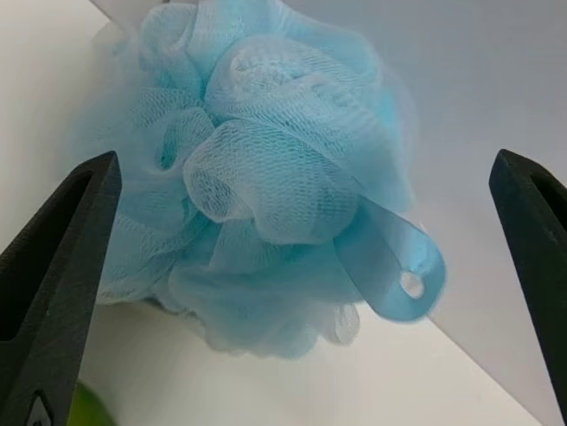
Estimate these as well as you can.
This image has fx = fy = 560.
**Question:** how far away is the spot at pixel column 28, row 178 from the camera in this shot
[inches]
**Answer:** Approximately 11.7 inches.

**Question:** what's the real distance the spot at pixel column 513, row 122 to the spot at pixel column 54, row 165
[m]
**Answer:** Approximately 0.232 metres.

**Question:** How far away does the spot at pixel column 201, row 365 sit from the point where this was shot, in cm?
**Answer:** Approximately 30.8 centimetres.

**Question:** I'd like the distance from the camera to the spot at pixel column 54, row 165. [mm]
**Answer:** Approximately 306 millimetres.

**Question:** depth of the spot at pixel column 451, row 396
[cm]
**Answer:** Approximately 38.3 centimetres.

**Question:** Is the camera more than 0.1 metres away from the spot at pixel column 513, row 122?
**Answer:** Yep.

